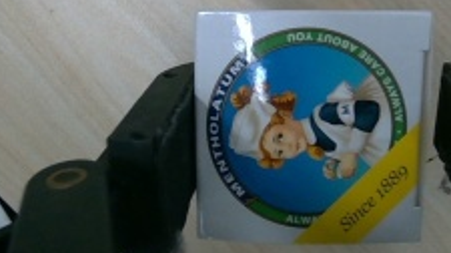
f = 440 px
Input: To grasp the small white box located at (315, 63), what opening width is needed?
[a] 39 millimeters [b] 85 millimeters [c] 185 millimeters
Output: a
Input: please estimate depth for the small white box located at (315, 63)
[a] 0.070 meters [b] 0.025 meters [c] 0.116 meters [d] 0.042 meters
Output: a
